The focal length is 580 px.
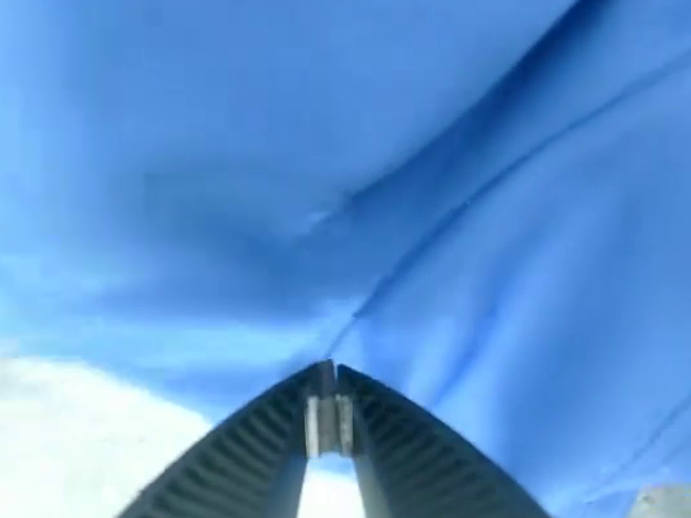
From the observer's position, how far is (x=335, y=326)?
138 millimetres

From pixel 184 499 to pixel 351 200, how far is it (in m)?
0.068

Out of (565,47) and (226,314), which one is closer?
(565,47)

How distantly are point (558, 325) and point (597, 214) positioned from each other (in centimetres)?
2.7

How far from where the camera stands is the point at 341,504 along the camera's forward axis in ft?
0.558

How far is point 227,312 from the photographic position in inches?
5.40

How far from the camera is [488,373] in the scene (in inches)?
5.43

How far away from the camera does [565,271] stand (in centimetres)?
13.0

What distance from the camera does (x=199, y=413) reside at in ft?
0.483

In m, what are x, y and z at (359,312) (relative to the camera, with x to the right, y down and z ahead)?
(0.003, 0.013, 0.137)

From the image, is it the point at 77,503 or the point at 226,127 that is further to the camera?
the point at 77,503

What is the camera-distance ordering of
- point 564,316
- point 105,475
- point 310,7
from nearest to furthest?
point 310,7, point 564,316, point 105,475

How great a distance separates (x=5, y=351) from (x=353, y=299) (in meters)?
0.092

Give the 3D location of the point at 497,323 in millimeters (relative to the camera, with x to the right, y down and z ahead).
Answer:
(35, 15, 135)

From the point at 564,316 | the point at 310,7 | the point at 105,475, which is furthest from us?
the point at 105,475

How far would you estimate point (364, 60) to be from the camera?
0.116m

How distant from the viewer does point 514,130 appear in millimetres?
121

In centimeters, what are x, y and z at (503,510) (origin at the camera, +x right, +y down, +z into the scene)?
(2.3, 3.7, 8.4)

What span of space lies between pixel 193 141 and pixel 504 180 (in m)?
0.065

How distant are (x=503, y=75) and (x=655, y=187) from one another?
0.134 feet

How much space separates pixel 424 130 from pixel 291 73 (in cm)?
2.9

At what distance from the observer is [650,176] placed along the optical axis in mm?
122

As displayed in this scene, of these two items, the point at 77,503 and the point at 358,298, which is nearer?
the point at 358,298
